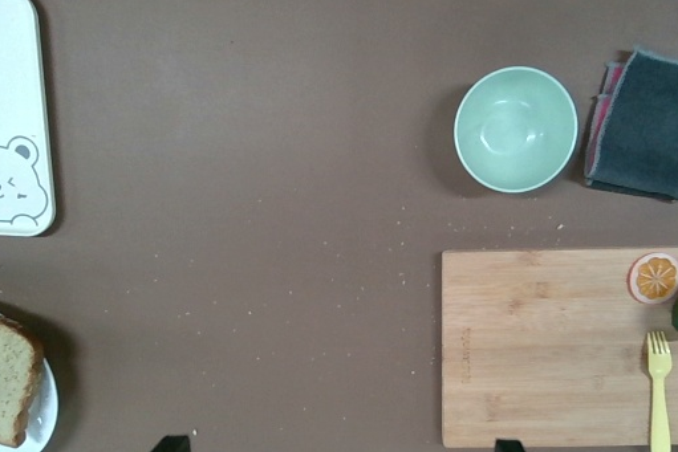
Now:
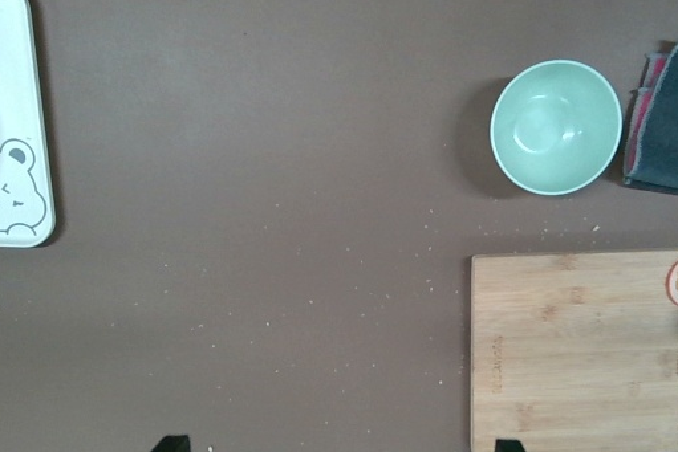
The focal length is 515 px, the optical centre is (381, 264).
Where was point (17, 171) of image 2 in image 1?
[22, 166]
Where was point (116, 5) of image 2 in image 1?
[115, 16]
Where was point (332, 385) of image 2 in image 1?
[310, 372]
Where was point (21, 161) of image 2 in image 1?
[26, 156]
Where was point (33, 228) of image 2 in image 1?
[35, 219]
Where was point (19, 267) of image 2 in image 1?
[21, 255]
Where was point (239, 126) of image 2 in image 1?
[226, 127]
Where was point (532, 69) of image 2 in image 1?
[493, 75]
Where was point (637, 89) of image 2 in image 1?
[597, 95]
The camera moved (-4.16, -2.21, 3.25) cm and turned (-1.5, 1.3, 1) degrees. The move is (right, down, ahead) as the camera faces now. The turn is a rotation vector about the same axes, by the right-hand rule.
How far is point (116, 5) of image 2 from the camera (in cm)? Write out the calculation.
In image 1: (115, 16)
Lens distortion: small
Corrected for the turn = (115, 16) rotated by (1.5, -1.3, -1) degrees = (92, 1)
Disparity in x = 92 − 116 = -24 px
Pixels from centre = 92 − 381 = -289 px
Depth = (focal length × move right − pixels from centre × move ahead) / disparity = (515 × (-4.16) − (-289) × 3.25) / (-24) = (-2142.4 − (-939.25)) / (-24) = -1203.15 / (-24) = 50.1 cm
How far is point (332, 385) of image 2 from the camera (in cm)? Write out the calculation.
In image 1: (310, 372)
Lens distortion: small
Corrected for the turn = (310, 372) rotated by (1.5, -1.3, -1) degrees = (300, 360)
Disparity in x = 300 − 332 = -32 px
Pixels from centre = 300 − 381 = -81 px
Depth = (focal length × move right − pixels from centre × move ahead) / disparity = (515 × (-4.16) − (-81) × 3.25) / (-32) = (-2142.4 − (-263.25)) / (-32) = -1879.15 / (-32) = 58.7 cm
